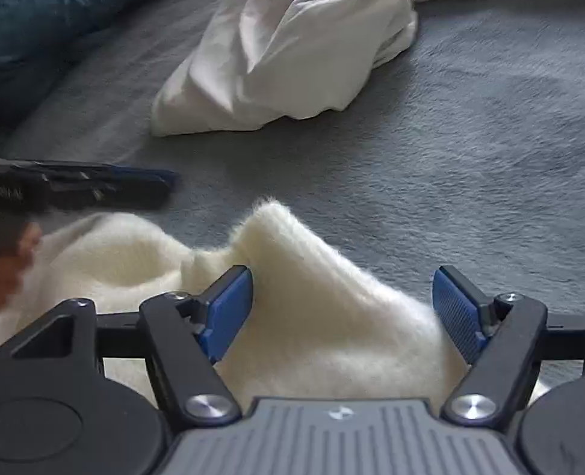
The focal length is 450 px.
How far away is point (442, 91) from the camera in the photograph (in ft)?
0.81

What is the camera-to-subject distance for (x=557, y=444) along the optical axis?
48mm

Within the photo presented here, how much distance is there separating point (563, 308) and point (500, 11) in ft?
0.76

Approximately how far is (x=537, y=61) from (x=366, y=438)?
25.6 cm

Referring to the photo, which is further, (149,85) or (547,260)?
(149,85)

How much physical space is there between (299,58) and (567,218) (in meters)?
0.18

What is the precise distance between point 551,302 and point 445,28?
0.22 metres

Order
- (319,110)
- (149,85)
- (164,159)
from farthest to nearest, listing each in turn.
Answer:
(149,85) → (164,159) → (319,110)

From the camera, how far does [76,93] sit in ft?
1.94

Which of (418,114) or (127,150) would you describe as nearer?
(418,114)

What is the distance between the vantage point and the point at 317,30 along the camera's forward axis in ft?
0.84

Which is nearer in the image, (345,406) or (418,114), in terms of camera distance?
(345,406)

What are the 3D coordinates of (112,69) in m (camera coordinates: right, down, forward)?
(-0.269, -0.234, 0.578)

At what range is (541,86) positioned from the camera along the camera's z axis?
0.702 ft

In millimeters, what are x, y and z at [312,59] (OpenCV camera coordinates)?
(11, -110, 261)

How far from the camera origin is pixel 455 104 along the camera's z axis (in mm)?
237

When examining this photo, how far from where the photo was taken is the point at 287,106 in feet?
0.92

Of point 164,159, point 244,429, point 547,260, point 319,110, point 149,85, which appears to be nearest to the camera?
point 244,429

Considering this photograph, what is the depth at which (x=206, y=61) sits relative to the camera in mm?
357

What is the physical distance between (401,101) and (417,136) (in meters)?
0.04

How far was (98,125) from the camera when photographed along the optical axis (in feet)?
1.51

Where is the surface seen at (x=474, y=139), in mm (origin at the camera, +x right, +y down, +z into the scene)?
(95, -50, 215)

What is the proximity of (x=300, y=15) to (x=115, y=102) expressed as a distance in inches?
12.19
